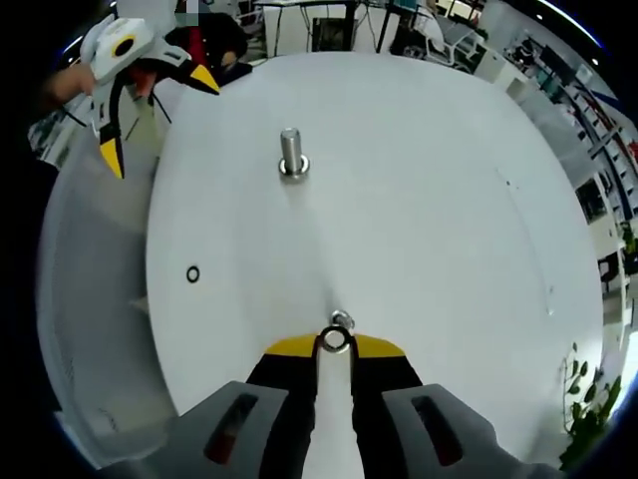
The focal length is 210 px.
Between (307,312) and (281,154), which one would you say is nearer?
(307,312)

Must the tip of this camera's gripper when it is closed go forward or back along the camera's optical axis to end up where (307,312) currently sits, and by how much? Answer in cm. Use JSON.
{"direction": "forward", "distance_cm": 6.4}

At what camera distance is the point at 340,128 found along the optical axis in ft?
0.890

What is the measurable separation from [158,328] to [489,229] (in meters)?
0.442

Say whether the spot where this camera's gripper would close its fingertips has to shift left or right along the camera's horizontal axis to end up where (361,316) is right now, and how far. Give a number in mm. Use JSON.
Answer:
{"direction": "right", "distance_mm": 29}

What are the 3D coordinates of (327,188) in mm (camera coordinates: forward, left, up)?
(235, -2, 63)

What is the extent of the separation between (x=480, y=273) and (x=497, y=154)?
0.281m

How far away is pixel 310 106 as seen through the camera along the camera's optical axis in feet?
0.942

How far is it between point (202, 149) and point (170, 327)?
9.62 inches

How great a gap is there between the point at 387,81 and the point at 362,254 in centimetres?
38.8

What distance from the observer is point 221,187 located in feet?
0.754

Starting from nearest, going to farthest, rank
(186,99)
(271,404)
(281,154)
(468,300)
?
(271,404)
(468,300)
(281,154)
(186,99)

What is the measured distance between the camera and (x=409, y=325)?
0.619ft

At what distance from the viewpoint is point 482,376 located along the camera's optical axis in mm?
167

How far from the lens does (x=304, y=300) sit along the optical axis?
193 millimetres

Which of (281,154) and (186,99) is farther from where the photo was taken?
(186,99)

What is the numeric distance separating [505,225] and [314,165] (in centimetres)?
29.8

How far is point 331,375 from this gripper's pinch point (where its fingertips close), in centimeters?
7.6

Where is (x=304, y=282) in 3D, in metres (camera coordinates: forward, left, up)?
(0.199, 0.020, -0.037)

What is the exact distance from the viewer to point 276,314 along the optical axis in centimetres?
18.7

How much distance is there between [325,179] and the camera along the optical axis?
239 millimetres

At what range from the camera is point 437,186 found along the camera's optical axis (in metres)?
0.247

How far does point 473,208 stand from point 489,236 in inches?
1.82

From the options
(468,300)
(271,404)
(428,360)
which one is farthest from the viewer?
(468,300)

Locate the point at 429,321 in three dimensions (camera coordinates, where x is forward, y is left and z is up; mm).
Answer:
(190, -107, -80)

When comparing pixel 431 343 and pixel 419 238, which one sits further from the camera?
pixel 419 238

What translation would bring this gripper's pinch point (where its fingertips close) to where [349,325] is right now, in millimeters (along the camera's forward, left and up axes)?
(57, -17, -13)
